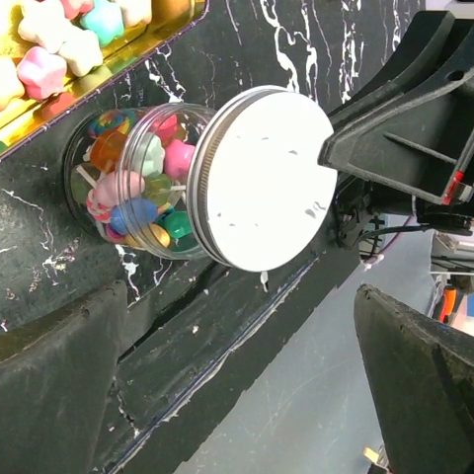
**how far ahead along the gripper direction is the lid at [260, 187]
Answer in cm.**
About 5.3 cm, forward only.

